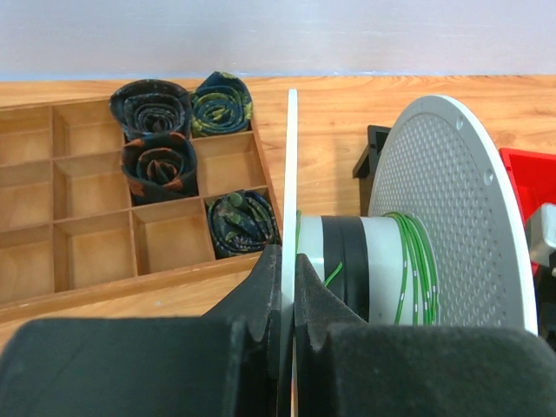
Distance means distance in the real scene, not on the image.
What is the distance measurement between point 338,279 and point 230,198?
297 millimetres

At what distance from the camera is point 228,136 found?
50.4cm

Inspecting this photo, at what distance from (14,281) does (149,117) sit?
257 mm

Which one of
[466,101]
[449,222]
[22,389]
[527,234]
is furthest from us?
[466,101]

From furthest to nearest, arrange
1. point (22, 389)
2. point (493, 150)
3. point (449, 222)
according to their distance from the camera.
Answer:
point (449, 222) > point (493, 150) > point (22, 389)

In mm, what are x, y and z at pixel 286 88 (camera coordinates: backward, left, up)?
(-611, -14, 195)

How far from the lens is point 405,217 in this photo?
0.564ft

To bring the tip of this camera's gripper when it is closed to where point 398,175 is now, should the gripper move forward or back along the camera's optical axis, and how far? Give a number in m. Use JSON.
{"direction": "forward", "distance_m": 0.045}

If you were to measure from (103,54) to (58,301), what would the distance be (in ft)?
1.16

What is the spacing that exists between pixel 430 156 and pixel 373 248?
0.151ft

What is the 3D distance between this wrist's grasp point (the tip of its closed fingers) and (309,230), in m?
0.02

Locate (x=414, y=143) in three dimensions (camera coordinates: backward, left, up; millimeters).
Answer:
(-176, -65, 31)

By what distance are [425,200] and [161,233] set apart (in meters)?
0.39

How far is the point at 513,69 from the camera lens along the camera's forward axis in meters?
0.68

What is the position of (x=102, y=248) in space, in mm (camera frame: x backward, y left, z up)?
(-463, 215, -50)

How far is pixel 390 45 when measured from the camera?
59.7 centimetres

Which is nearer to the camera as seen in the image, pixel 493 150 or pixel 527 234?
pixel 493 150

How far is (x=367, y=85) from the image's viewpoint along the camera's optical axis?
635 mm

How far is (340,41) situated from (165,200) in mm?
362

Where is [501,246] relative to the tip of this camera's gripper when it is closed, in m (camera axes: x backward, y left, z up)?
(0.044, -0.060, 0.009)

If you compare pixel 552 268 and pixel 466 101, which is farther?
pixel 466 101

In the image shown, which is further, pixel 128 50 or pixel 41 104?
pixel 128 50

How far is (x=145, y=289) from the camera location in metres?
0.44

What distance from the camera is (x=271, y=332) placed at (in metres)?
0.08

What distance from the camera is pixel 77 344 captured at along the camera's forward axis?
0.109ft

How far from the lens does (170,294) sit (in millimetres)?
453

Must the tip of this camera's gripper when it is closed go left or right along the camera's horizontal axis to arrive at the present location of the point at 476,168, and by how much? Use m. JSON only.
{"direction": "right", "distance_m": 0.062}
